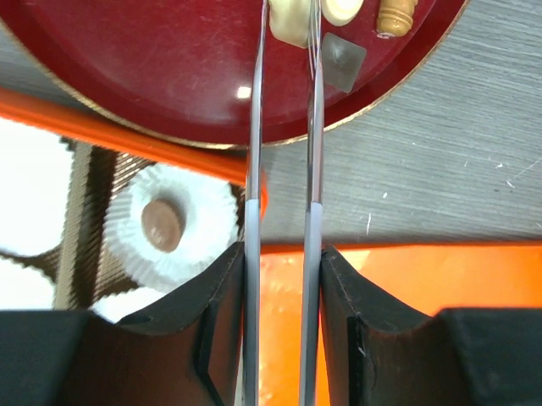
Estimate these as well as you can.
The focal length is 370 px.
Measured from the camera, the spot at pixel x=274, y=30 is 20.4 cm away.
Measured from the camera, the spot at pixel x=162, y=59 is 23.4 cm away.
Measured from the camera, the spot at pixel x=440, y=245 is 27.2 cm away.
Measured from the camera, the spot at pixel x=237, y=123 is 24.4 cm away.
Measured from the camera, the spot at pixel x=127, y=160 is 24.0 cm away.
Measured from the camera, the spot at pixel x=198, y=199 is 25.8 cm away.
